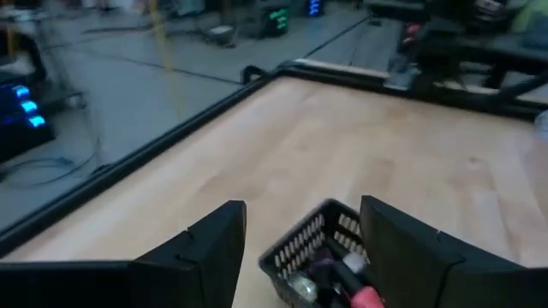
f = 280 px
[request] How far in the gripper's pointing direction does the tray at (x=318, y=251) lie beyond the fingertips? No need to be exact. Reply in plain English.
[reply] The axial distance from the jaws to the tray at (x=318, y=251) is 14 cm.
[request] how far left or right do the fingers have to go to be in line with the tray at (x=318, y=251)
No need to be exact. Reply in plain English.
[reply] The left/right displacement of the tray at (x=318, y=251) relative to the tool tip is 3 cm to the right.
